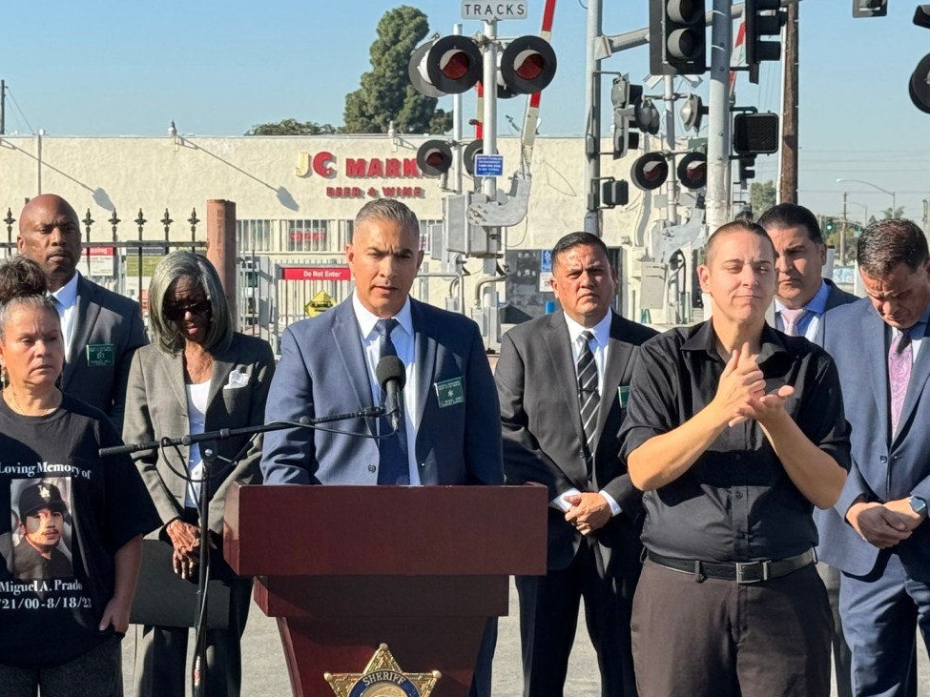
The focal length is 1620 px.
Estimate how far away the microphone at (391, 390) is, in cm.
419.1
